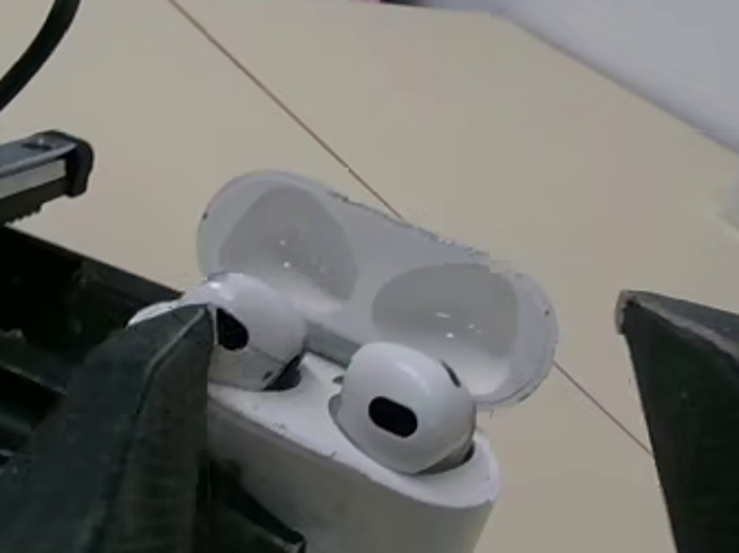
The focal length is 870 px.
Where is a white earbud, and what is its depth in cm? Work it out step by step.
Location: (404, 408)
Opposite edges: (344, 379), (470, 442)
Size in pixels = sqrt((470 - 344)^2 + (442 - 379)^2) = 141 px
Physical size: about 1.7 cm
Depth = focal length * physical size / size in pixels = 870 * 1.7 / 141 = 10.5 cm
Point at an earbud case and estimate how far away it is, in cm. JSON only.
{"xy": [365, 276], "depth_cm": 11.3}
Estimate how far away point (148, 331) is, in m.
0.090
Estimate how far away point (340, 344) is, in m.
0.113
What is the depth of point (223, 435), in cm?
10.5
